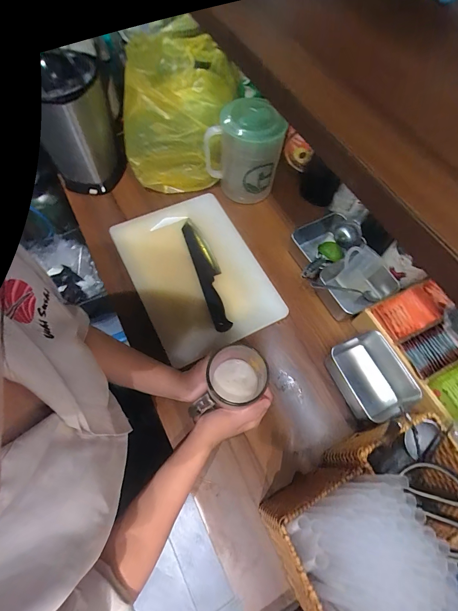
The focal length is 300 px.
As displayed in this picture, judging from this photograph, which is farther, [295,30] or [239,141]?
[239,141]

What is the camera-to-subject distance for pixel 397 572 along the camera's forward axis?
267 mm

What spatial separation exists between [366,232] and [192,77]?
0.51m

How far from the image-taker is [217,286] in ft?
1.97

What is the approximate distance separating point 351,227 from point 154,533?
60.4 centimetres

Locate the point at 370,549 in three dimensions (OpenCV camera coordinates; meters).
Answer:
(0.127, 0.219, 0.274)

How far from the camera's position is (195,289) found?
601 millimetres

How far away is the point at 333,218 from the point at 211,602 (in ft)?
4.04

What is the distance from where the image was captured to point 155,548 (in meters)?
0.34

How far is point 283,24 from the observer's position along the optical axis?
0.41 meters

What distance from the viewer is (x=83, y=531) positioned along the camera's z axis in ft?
0.79

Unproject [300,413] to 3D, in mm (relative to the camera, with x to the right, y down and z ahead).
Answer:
(123, 186, 525)

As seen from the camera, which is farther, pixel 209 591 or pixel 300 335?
pixel 209 591

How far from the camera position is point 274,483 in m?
0.47

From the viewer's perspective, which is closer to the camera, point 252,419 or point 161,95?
point 252,419

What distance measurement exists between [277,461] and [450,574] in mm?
249

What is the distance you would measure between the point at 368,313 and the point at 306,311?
0.12 metres

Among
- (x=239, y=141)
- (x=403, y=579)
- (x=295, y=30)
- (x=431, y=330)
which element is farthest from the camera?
(x=239, y=141)

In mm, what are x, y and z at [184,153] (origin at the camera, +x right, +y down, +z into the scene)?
(-99, -336, 673)

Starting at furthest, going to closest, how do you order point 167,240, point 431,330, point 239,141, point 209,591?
point 209,591
point 167,240
point 239,141
point 431,330

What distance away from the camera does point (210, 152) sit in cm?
67.4

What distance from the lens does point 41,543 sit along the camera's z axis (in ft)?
0.69
